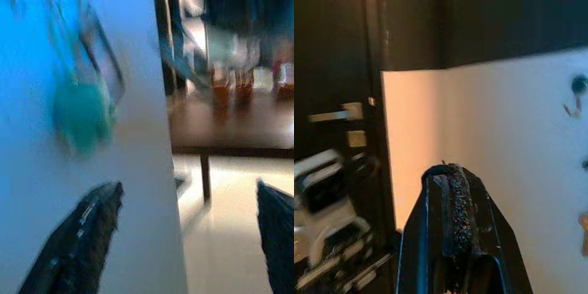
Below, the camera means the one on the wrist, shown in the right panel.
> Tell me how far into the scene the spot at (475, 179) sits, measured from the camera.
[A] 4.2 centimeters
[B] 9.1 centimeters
B
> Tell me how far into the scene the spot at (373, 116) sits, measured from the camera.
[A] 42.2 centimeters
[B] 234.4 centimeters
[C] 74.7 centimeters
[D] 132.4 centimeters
C
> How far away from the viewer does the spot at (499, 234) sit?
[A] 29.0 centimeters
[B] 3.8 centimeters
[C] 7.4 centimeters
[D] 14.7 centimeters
C
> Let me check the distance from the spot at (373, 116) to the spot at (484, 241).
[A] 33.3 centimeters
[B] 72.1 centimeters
B
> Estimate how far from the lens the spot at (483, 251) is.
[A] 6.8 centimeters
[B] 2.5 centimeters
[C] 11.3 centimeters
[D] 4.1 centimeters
A
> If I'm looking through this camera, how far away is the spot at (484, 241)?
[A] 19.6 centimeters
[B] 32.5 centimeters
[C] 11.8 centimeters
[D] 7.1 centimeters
D
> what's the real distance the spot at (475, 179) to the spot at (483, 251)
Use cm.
2.9 centimeters
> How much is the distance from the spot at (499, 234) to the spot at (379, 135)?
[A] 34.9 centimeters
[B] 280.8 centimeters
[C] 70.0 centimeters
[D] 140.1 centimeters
C
